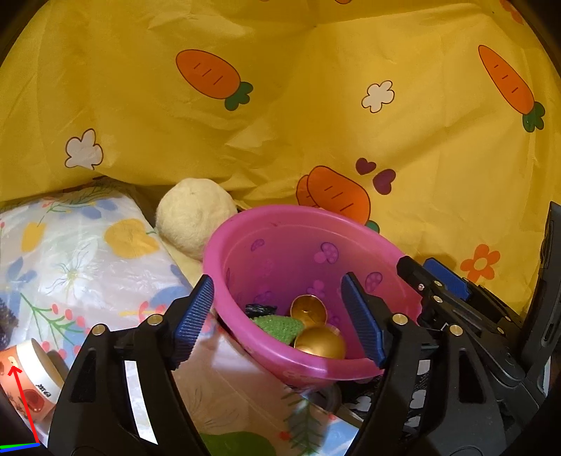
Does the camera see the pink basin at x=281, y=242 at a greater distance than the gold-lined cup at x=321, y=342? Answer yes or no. Yes
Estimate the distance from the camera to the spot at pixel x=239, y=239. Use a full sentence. The z-distance from the camera to the spot at pixel x=239, y=239 is 24.7 cm.
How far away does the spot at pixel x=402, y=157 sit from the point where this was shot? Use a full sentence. The depth of the spot at pixel x=402, y=157 is 31.0 cm.
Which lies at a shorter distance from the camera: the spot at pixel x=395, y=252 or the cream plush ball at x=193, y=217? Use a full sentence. Comparing how far the spot at pixel x=395, y=252 and the cream plush ball at x=193, y=217 are from the camera, the nearer is the spot at pixel x=395, y=252.
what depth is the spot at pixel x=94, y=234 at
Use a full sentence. The distance from the camera to the spot at pixel x=94, y=234 is 20.1 cm.
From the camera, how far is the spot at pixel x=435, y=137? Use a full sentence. The spot at pixel x=435, y=137 lies at roughly 25.9 cm from the camera.
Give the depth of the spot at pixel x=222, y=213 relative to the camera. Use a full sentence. Looking through the camera, the spot at pixel x=222, y=213 is about 32.9 cm away.
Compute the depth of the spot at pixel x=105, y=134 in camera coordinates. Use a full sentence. In this image, the depth of the spot at pixel x=105, y=134 is roughly 20.8 cm.
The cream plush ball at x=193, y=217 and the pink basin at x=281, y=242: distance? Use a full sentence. The estimated distance from the pink basin at x=281, y=242 to the cream plush ball at x=193, y=217 is 13.4 cm.
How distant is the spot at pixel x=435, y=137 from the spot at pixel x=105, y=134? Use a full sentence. The straight-line distance between the spot at pixel x=105, y=134 and the spot at pixel x=435, y=137 is 50.4 cm.
